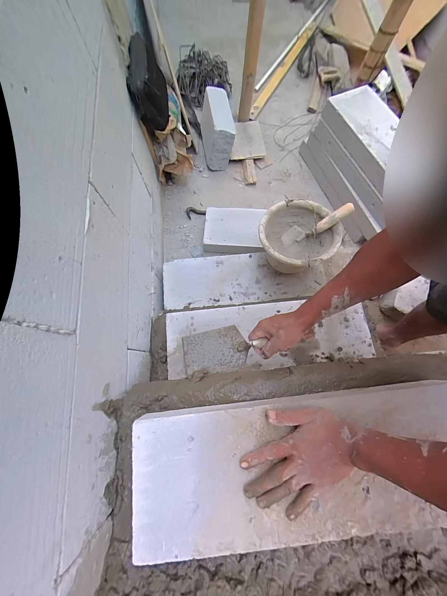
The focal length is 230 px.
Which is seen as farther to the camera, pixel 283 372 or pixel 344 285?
pixel 283 372

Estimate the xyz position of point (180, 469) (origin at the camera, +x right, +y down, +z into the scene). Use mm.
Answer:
(-72, 286, 388)

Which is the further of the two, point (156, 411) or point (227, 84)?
point (227, 84)

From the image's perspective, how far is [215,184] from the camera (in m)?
1.260

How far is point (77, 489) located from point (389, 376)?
1.985 feet

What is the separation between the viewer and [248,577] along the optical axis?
389 millimetres

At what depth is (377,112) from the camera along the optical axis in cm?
96.3

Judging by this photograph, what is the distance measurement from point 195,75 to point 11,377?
6.607 feet

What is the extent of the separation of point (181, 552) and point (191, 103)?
2.025 m

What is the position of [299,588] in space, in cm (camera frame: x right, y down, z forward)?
(12.5, 47.8, 38.1)

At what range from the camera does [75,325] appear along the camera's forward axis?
0.374 m

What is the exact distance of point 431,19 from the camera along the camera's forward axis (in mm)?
1191

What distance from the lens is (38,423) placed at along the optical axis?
0.284 m

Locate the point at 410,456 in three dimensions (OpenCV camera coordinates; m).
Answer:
(0.222, 0.188, 0.275)

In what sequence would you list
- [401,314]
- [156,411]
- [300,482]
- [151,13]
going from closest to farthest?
[300,482], [156,411], [401,314], [151,13]

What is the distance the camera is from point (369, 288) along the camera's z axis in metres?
0.398

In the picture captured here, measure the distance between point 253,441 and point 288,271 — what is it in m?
0.657

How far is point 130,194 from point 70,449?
2.173ft

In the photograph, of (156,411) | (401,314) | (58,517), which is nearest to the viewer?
(58,517)

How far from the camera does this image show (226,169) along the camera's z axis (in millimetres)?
1287

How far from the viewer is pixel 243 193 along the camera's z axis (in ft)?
4.083

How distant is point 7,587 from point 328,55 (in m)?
2.556

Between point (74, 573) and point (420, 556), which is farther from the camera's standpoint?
point (420, 556)
